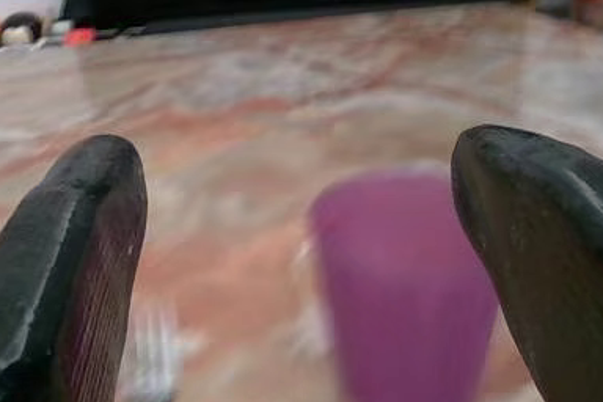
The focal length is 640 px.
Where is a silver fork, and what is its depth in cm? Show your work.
Location: (156, 355)
Edge pixels: (125, 398), (171, 401)
Apparent size = √((171 − 125)² + (401 − 398)²) = 46 px
Physical size ≈ 2.0 cm
Distance from the camera = focal length × physical size / apparent size = 640 × 2.0 / 46 = 27.8 cm
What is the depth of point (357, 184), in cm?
25.9
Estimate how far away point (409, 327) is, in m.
0.217
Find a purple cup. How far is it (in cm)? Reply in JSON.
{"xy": [410, 296], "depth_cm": 20.9}
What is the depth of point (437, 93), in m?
0.605
